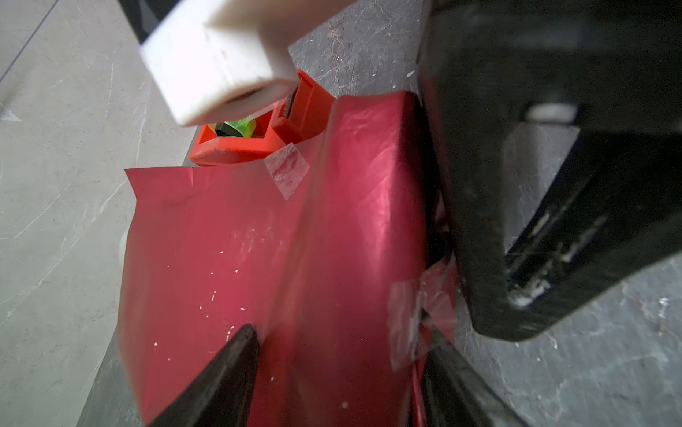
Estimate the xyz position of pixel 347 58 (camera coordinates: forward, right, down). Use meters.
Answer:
(0.250, 0.006, -0.152)

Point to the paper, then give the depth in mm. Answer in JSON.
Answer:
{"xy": [222, 237], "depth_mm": 136}

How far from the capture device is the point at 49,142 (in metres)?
0.350

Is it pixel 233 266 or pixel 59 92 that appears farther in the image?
pixel 59 92

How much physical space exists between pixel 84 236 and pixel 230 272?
0.433m

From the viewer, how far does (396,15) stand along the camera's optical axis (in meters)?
0.226

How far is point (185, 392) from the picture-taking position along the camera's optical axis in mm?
66

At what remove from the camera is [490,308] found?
0.235 feet

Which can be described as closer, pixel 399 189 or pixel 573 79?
pixel 573 79

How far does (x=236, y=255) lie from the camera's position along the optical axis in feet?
0.411

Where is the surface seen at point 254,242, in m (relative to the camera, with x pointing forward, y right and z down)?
(0.120, -0.042, 0.013)

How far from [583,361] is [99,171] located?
0.583 m

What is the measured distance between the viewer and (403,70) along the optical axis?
19.8 cm

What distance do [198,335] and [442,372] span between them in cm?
10.8

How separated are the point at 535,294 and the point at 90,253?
1.818ft

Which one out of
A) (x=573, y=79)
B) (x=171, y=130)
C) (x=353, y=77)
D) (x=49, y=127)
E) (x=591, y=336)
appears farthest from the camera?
(x=171, y=130)

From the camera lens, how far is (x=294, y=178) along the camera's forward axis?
0.368 ft

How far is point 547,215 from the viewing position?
73 millimetres
